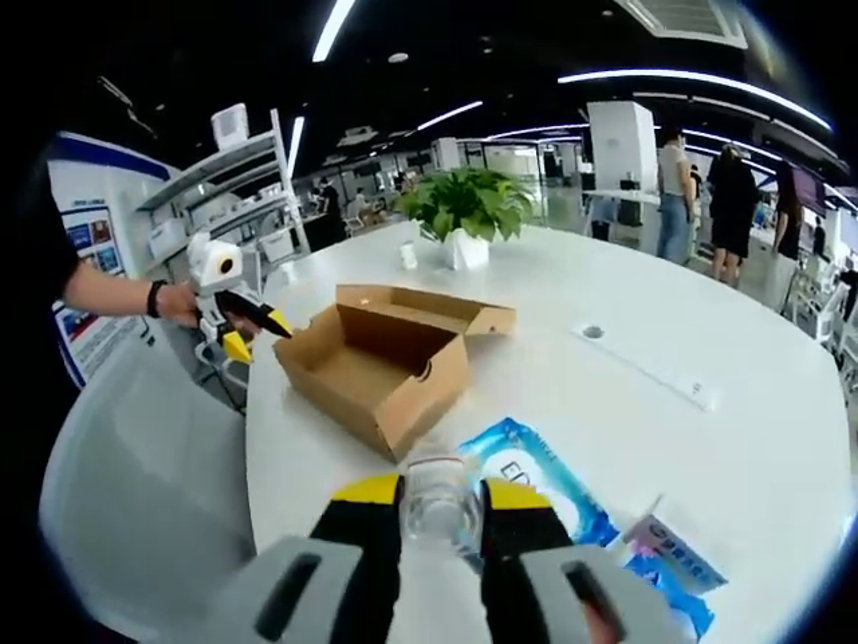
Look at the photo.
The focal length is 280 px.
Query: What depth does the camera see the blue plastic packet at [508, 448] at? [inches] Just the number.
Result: 10.2
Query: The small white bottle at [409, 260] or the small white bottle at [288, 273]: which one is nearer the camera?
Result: small white bottle at [409, 260]
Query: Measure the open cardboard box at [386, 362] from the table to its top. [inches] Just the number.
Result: 3.6
